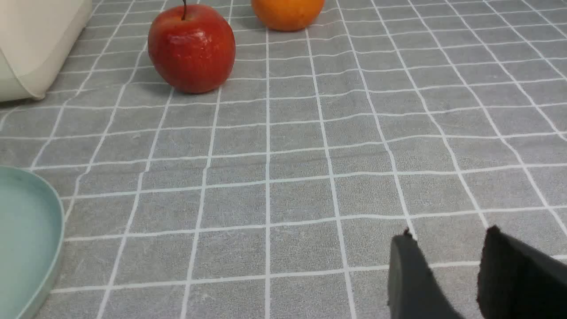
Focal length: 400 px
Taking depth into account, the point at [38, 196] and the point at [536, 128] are 39.5 centimeters apart.
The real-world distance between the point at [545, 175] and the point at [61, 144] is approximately 39.1 centimeters.
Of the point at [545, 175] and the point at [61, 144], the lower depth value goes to the point at [545, 175].
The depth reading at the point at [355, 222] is 27.2 centimeters.
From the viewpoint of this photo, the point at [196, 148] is 33.8 centimeters away.
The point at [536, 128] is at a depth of 33.5 centimeters.
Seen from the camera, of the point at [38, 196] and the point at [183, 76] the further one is the point at [183, 76].
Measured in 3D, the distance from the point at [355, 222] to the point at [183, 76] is 21.2 centimeters.
